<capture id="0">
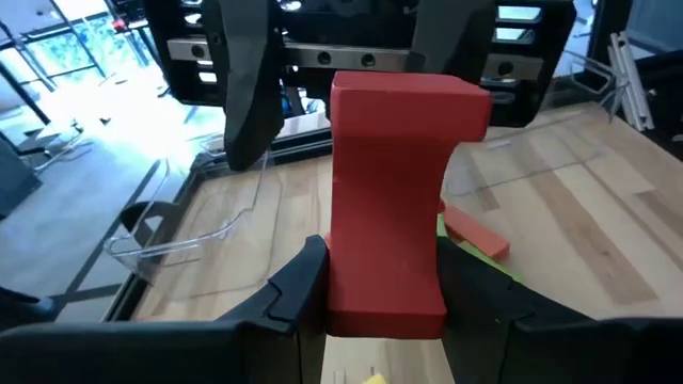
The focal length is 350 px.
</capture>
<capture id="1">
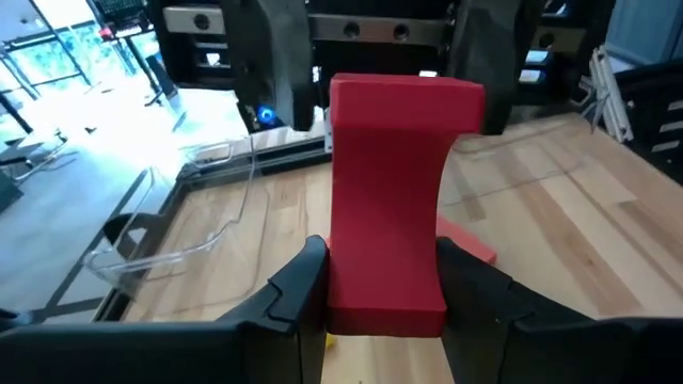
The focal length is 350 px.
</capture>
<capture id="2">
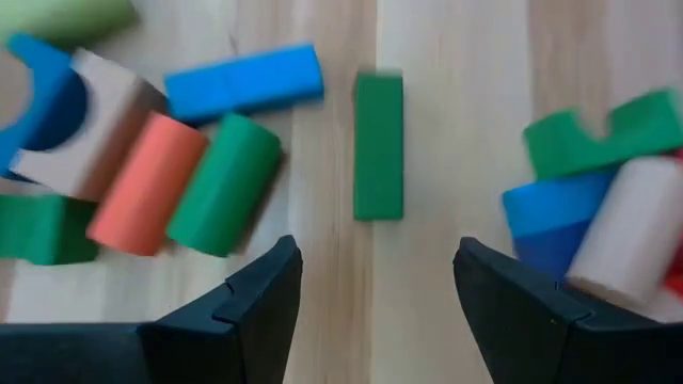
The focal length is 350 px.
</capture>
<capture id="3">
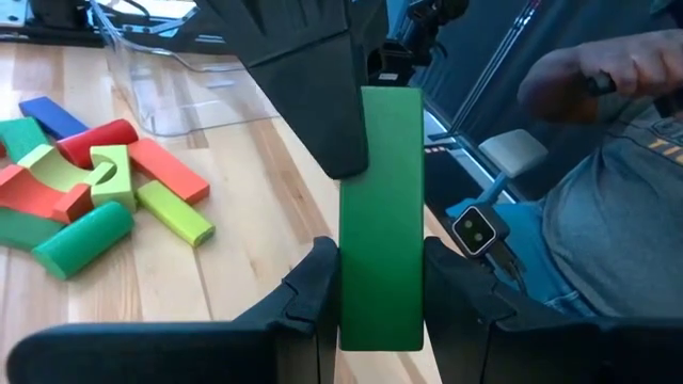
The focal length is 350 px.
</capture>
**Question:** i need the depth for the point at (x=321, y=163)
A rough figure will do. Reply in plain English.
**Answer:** That's 0.09 m.

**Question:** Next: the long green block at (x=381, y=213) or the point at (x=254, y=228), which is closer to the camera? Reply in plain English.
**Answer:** The long green block at (x=381, y=213), I think.

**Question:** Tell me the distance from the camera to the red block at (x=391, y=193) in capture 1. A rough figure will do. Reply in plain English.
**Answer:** 0.09 m or so.

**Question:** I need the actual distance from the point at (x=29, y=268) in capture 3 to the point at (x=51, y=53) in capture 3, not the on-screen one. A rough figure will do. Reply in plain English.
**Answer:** About 0.31 m apart.

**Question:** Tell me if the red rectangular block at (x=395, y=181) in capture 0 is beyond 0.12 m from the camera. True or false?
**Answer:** false

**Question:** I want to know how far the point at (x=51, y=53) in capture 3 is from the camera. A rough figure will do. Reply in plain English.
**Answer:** Maybe 0.42 m.

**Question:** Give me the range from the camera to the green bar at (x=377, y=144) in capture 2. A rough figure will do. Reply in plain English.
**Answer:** It's roughly 0.17 m from the lens.

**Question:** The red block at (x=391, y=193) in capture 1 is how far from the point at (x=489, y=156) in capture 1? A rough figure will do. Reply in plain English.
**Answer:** Roughly 0.51 m in a straight line.

